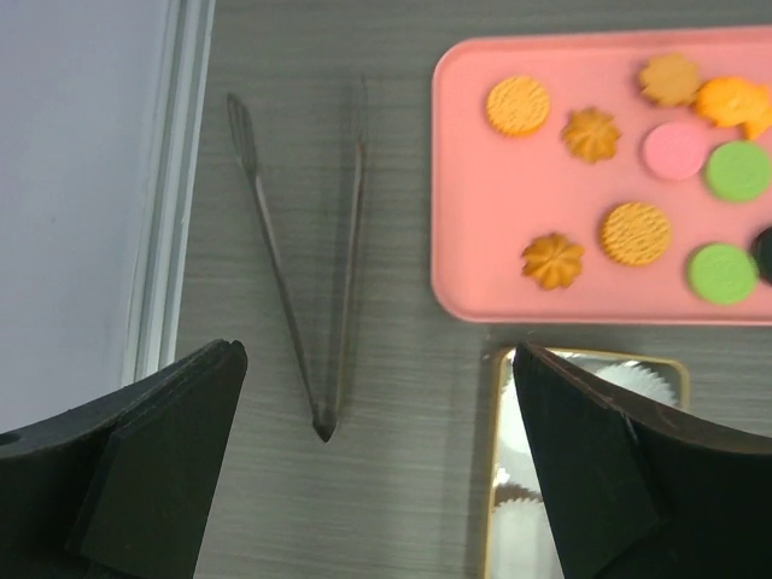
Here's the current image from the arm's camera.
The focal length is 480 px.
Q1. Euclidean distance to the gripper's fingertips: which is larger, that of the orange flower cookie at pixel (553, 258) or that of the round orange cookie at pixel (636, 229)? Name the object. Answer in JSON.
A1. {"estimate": "round orange cookie"}

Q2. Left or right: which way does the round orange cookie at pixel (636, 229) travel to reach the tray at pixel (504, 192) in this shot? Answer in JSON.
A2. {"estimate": "left"}

